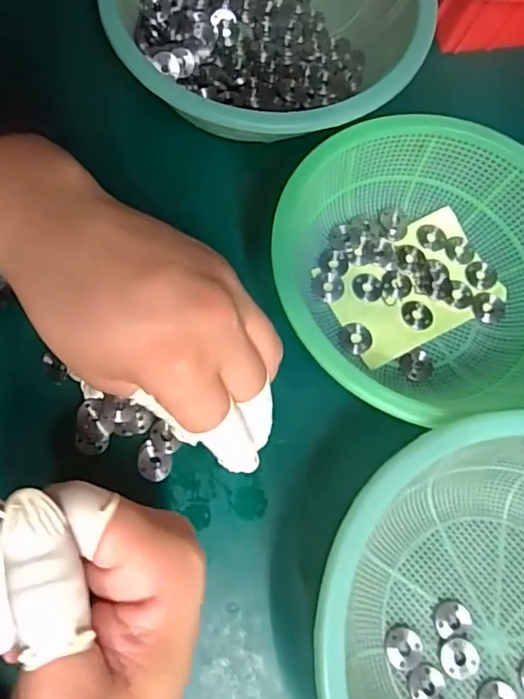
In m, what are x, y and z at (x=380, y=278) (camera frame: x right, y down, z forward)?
(0.066, -0.043, 0.331)

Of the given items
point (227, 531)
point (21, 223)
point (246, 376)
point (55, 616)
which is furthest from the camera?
point (227, 531)

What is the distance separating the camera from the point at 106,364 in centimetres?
22.0

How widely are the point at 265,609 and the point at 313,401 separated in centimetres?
10.2

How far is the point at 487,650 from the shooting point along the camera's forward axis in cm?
29.2

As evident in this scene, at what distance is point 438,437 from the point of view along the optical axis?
0.832 ft

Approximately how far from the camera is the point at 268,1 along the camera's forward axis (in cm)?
36.4

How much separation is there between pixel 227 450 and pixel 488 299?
18.3cm

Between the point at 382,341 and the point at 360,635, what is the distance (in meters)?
0.14

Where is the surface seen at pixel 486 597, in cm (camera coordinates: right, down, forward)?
(10.4, 11.5, 29.9)

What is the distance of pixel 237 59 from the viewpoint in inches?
13.82

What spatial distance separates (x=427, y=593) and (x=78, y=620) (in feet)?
0.60

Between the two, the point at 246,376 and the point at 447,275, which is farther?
the point at 447,275

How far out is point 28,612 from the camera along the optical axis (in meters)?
0.17

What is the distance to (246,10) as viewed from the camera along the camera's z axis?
0.36 metres

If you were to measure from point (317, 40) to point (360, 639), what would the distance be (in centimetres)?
34.8

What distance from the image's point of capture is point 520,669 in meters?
0.29

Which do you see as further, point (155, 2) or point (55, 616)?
point (155, 2)

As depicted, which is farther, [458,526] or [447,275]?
[447,275]

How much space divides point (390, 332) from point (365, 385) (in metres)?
0.07

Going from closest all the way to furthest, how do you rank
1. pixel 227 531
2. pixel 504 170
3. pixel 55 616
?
pixel 55 616 < pixel 227 531 < pixel 504 170

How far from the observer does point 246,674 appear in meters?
0.27

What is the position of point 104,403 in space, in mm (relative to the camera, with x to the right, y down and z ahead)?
(-81, 26, 283)
